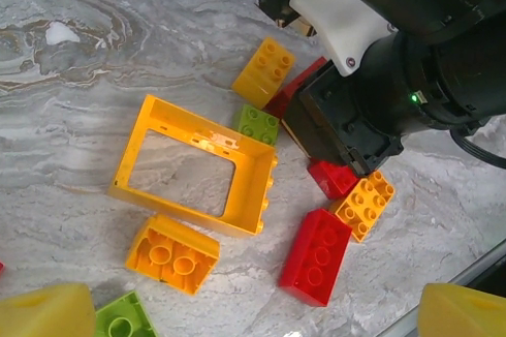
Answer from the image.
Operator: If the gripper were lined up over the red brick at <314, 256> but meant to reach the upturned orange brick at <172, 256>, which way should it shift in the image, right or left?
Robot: Left.
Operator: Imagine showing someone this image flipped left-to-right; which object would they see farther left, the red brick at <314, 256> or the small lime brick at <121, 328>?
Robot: The red brick.
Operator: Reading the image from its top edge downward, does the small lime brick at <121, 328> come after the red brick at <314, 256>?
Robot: Yes.
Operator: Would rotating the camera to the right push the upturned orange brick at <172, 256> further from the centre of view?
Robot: Yes.
